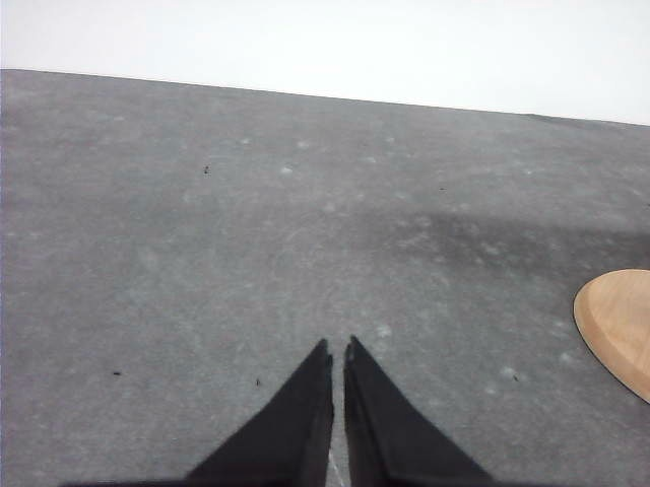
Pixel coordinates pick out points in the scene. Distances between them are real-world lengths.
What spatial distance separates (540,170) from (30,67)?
27.84 inches

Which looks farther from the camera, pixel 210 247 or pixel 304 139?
pixel 304 139

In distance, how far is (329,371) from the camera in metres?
0.104

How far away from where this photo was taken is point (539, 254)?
39.5 centimetres

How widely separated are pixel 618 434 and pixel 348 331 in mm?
157

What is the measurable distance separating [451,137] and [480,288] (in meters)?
0.331

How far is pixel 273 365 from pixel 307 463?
0.191 m

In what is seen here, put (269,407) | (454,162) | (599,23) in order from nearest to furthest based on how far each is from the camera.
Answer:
1. (269,407)
2. (454,162)
3. (599,23)

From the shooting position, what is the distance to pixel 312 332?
0.941 ft

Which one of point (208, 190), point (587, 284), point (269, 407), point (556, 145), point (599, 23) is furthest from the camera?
point (599, 23)

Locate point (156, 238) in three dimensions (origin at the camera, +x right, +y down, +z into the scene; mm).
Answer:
(-138, -3, 352)

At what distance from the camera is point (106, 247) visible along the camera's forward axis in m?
0.337

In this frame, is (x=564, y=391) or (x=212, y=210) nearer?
(x=564, y=391)

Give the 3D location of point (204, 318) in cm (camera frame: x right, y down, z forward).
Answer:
(-8.3, 4.7, 28.7)

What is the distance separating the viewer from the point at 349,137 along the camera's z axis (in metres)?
0.580

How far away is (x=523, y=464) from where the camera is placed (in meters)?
0.227

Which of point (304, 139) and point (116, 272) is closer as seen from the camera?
point (116, 272)

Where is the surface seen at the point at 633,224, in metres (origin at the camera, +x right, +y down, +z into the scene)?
(0.294, -0.018, 0.463)

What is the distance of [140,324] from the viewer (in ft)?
0.909

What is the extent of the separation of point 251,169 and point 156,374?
0.266 metres

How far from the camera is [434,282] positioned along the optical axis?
0.344 m

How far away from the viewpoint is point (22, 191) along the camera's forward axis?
38.7 centimetres

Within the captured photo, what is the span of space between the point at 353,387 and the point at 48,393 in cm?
20.5
